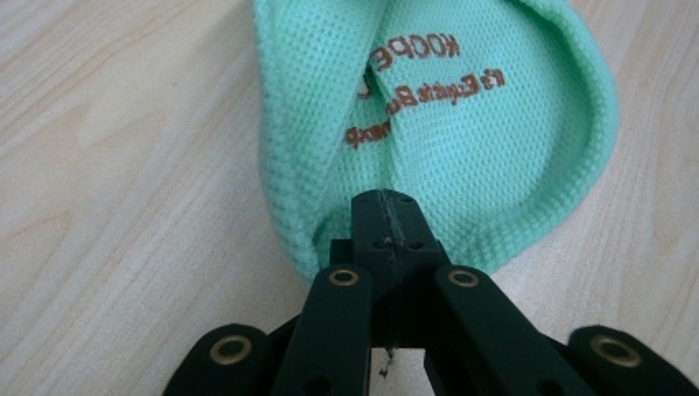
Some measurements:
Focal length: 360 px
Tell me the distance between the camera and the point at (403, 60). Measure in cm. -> approximately 10.8 centimeters
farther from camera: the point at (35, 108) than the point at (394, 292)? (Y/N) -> Y
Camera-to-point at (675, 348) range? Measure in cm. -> approximately 11.3 centimeters
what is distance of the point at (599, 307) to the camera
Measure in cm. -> approximately 11.5 centimeters
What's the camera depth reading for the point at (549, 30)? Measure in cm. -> approximately 12.7 centimeters
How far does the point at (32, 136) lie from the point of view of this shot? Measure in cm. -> approximately 11.3 centimeters
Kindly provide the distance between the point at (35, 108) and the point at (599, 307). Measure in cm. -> approximately 19.4 centimeters
